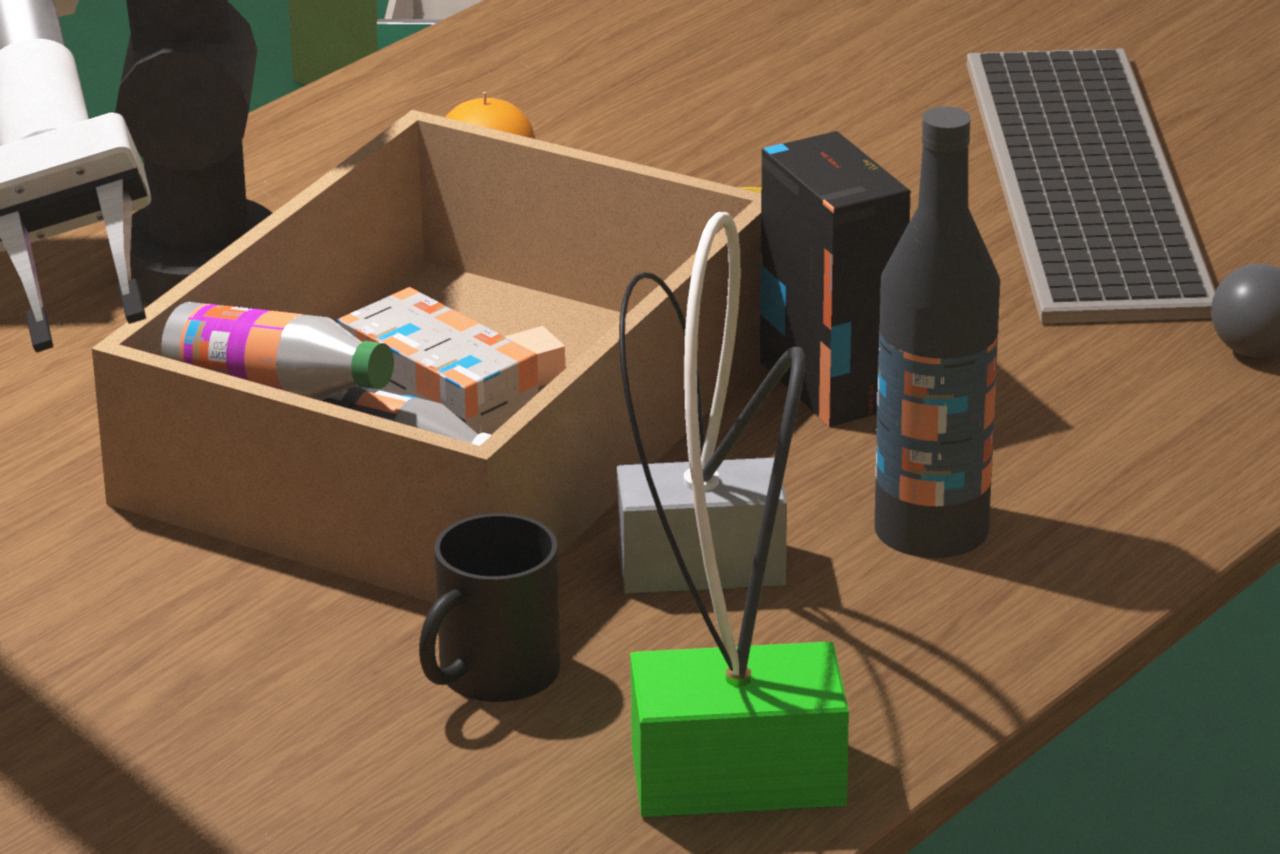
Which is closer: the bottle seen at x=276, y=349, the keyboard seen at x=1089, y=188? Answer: bottle
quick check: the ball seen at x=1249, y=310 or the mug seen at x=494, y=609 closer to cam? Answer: mug
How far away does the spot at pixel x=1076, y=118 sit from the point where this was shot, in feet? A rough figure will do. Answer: 10
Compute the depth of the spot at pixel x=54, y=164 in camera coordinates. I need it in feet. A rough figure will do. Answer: 7
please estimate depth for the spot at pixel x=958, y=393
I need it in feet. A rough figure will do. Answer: 8
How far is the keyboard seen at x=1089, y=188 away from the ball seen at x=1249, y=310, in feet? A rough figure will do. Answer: 1
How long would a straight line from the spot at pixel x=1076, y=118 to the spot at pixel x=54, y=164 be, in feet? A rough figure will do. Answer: 4
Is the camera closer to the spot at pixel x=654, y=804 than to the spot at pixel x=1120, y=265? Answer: yes
